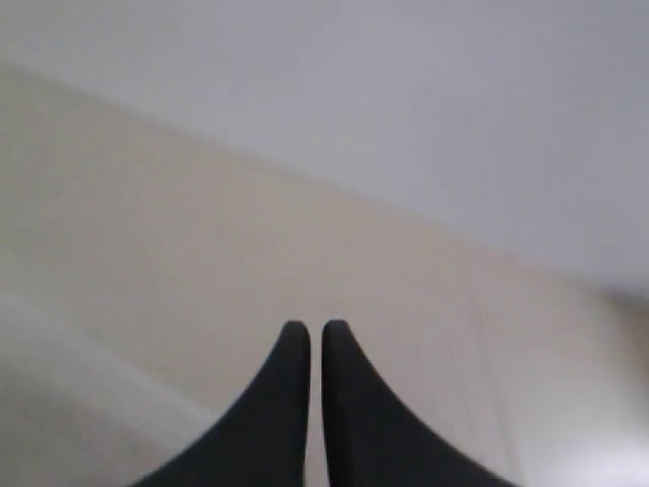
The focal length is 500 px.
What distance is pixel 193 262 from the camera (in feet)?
1.350

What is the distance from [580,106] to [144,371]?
0.421m

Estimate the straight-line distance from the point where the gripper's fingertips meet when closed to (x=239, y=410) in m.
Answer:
0.041

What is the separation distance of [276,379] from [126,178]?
0.369 meters

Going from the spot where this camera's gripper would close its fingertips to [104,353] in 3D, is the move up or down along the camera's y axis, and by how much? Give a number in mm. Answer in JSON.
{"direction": "down", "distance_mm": 56}

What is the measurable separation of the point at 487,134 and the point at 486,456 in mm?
297

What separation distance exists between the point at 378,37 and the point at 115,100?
0.237 m

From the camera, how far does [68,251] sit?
0.358 metres

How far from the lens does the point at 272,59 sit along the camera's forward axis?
459 millimetres

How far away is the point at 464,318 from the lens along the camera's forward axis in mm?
536

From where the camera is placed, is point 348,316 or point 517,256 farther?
point 517,256

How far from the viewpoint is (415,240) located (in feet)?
1.936

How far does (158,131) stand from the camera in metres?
0.465

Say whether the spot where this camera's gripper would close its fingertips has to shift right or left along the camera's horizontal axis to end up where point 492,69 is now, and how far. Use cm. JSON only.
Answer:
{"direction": "right", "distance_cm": 14.7}

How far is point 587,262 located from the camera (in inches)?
23.89

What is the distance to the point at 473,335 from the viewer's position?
0.528 m

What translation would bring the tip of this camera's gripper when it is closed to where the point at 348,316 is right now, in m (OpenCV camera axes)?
(0.025, 0.057, 0.356)

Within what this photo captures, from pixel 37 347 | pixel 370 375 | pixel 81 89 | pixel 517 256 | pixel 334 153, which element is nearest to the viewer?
pixel 370 375

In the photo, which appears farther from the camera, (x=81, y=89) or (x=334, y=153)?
(x=334, y=153)

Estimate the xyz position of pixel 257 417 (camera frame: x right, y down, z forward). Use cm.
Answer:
(-1.0, 3.0, 7.9)

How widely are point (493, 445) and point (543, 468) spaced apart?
0.060 meters

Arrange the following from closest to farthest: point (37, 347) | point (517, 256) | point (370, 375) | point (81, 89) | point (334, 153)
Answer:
point (370, 375)
point (37, 347)
point (81, 89)
point (334, 153)
point (517, 256)

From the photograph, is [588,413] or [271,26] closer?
[271,26]

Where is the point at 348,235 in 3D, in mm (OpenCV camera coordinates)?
(28, 14, 540)

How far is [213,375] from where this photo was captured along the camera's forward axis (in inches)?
14.68

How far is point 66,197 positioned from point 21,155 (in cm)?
4.4

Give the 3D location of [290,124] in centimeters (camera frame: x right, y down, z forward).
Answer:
(-3.3, -10.0, 51.0)
